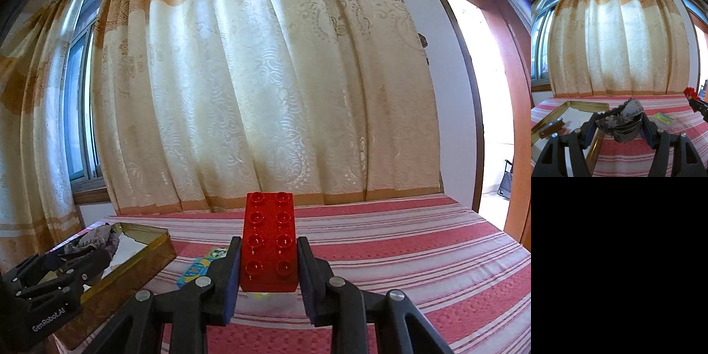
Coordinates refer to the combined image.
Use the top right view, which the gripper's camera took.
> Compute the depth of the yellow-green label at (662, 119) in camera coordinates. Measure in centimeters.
Approximately 23.8 centimeters
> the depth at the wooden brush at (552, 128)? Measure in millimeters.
Approximately 156 millimeters
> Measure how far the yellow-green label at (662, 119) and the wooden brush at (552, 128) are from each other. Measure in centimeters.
Approximately 34.5 centimeters
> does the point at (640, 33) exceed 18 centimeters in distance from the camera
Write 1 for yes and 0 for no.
1
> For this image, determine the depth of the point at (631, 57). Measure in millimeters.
Approximately 479 millimeters
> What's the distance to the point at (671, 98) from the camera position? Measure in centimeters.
Approximately 47.3 centimeters
